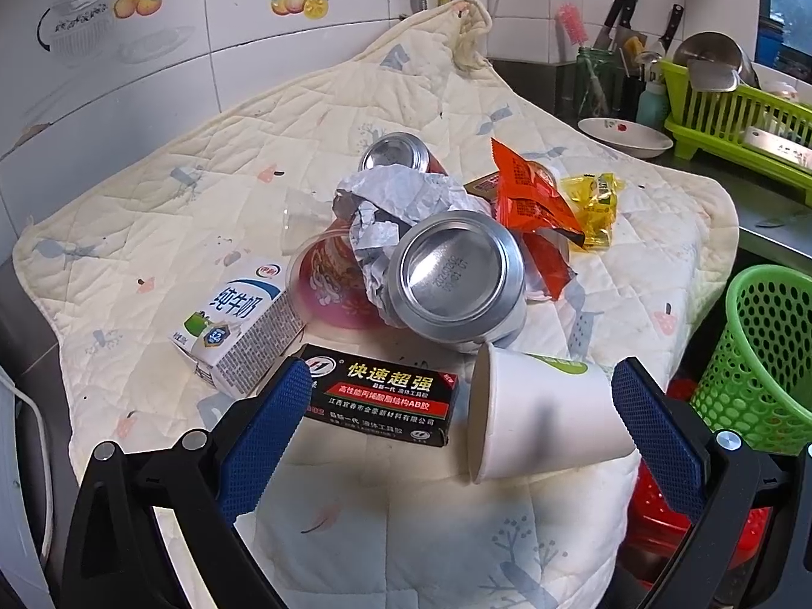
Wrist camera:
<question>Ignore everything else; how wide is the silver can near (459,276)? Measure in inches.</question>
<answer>2.6 inches.</answer>
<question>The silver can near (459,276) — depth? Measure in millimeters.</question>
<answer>168 millimeters.</answer>
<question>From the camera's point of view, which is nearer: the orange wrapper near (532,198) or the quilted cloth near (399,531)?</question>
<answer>The quilted cloth.</answer>
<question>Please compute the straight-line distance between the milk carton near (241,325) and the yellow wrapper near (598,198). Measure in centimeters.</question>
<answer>31.7 centimeters.</answer>
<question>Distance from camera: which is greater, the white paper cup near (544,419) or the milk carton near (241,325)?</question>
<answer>The milk carton.</answer>
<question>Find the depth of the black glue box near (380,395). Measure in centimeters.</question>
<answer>20.5 centimeters.</answer>
